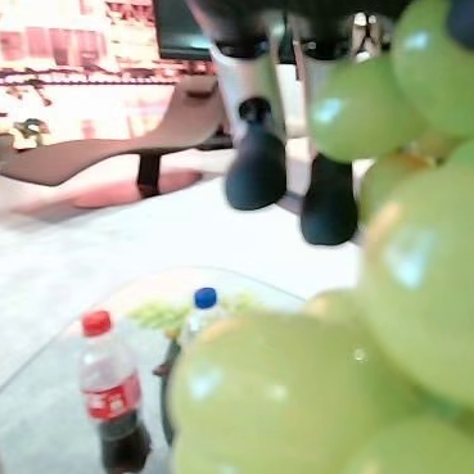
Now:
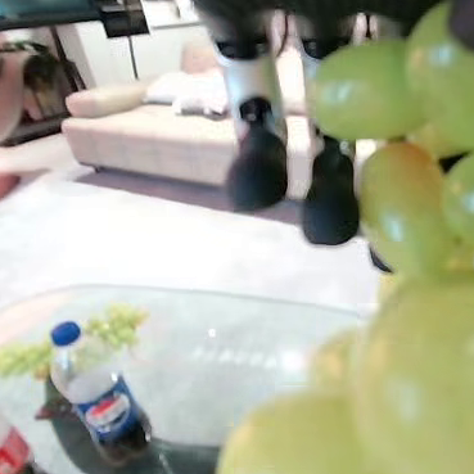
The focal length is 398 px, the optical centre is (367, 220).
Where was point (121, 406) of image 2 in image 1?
hidden
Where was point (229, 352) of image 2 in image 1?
hidden
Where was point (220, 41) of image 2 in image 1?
on the gripper
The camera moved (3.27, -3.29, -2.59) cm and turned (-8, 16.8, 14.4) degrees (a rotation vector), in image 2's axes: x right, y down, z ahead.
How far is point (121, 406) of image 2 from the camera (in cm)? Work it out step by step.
In image 1: hidden, so can't triangulate
Depth by eye ≈ 50.7 cm
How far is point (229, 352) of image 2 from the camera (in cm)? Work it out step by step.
In image 1: hidden, so can't triangulate
Depth by eye ≈ 72.0 cm
